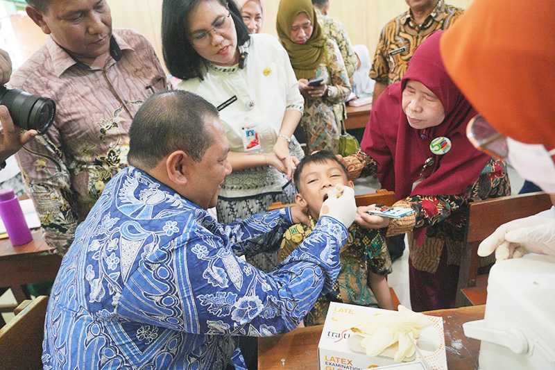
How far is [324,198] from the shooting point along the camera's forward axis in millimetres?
1512

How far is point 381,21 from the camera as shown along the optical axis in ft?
18.0

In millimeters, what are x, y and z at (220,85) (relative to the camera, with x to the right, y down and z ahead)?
(-275, -486, 1813)

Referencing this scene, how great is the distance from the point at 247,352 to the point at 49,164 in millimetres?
1110

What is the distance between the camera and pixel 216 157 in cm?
111

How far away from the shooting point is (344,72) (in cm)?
305

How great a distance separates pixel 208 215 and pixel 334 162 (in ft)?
2.32

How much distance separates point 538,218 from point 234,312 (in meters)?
0.89

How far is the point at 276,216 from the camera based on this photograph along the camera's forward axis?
5.33 feet

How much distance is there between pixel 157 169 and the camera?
108 cm

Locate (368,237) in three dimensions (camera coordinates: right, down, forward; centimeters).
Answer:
(38, 22, 156)

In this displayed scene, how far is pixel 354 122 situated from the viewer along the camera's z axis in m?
4.11

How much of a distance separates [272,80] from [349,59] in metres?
1.76

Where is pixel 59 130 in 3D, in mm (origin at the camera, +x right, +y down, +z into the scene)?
(-908, -225, 1552)

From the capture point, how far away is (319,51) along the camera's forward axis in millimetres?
2994

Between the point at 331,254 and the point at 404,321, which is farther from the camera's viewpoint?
the point at 331,254

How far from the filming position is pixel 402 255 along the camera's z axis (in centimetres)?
302

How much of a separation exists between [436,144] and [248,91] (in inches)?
35.3

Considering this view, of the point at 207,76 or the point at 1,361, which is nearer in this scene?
the point at 1,361

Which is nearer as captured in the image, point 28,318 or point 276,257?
point 28,318

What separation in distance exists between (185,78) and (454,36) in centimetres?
145

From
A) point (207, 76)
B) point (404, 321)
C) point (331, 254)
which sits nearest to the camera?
point (404, 321)

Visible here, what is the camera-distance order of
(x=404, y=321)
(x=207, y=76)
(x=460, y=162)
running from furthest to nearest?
1. (x=207, y=76)
2. (x=460, y=162)
3. (x=404, y=321)
